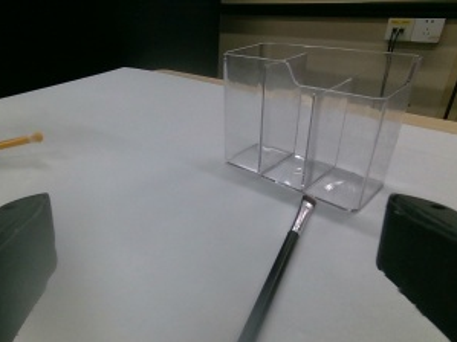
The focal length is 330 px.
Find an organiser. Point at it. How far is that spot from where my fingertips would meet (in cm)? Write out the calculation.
Where the fingertips would meet: pixel (210, 202), depth: about 11.2 cm
Organiser: pixel (317, 98), depth: about 22.2 cm
Forward = object depth - fingertip depth = 22.2 - 11.2 = 11.0 cm
Right of the fingertips: about 8.0 cm
Down from the fingertips: about -6.3 cm
Distance = sqrt(forward^2 + right^2 + down^2) = sqrt(11.0^2 + 8.0^2 + (-6.3)^2) = 15.0 cm
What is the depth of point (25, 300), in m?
0.075
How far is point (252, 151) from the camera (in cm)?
28.5
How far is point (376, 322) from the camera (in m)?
0.163
